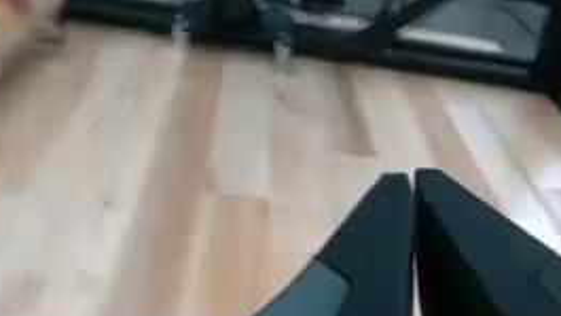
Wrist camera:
The 3D distance between the spot at [327, 153] and the spot at [100, 111] comes to 18.2 centimeters.
The range from the camera to the spot at [43, 56] is 63.8 centimeters.
The camera is separated from the spot at [352, 236] by 8.2 centimeters.
From the look of it, the spot at [227, 49] is 73.3 centimeters from the camera.
Relative to the camera, the spot at [384, 96] sits at a depth of 68.4 centimeters.
